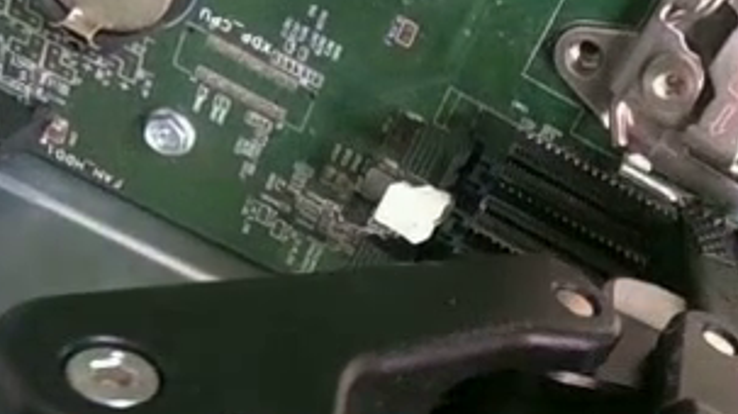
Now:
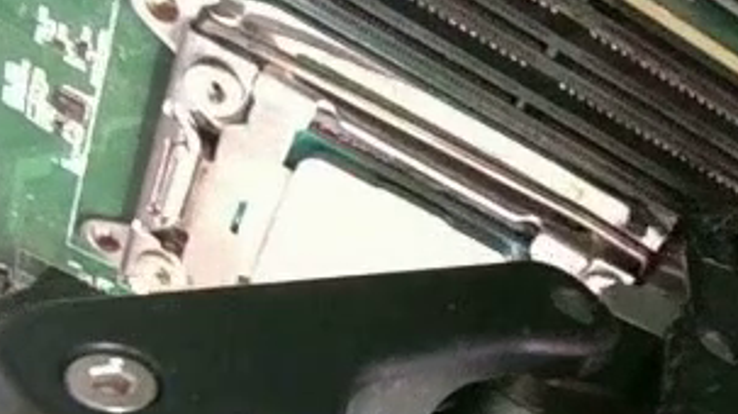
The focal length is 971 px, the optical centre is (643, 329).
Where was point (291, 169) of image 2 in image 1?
out of view
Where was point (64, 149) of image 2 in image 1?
out of view
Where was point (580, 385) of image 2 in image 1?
moved
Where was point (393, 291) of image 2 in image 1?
on the gripper
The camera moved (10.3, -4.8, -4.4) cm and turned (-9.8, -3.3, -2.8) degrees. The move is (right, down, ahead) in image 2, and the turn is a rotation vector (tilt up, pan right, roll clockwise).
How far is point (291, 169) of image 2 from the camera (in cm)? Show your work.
Match in image 1: out of view, so can't triangulate
Depth by eye ≈ 15.8 cm
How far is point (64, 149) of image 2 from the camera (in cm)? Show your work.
Match in image 1: out of view, so can't triangulate
Depth by eye ≈ 16.8 cm
